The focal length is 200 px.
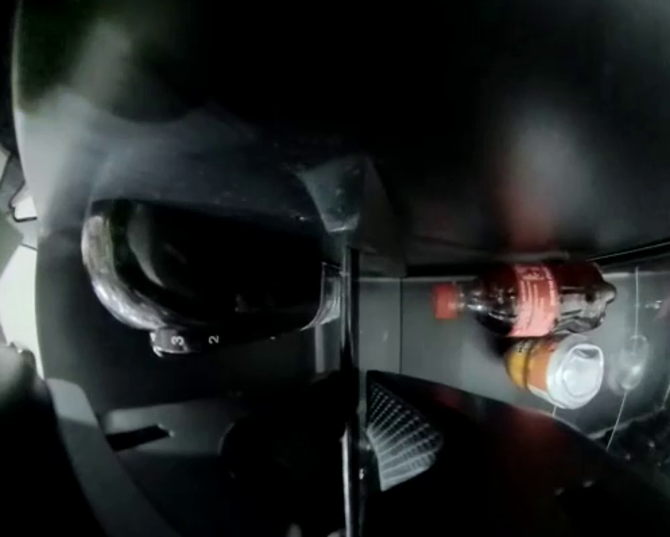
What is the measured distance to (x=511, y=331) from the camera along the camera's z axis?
115 millimetres

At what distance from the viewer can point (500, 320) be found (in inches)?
4.79

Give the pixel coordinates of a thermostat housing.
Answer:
(197, 274)

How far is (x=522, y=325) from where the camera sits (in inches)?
4.21

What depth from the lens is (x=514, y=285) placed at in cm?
11.4

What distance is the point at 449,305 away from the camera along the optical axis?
14.6cm

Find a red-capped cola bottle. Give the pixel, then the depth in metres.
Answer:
(535, 294), 0.101 metres

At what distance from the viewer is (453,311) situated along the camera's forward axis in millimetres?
144

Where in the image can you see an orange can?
(561, 369)

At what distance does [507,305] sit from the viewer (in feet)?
0.383
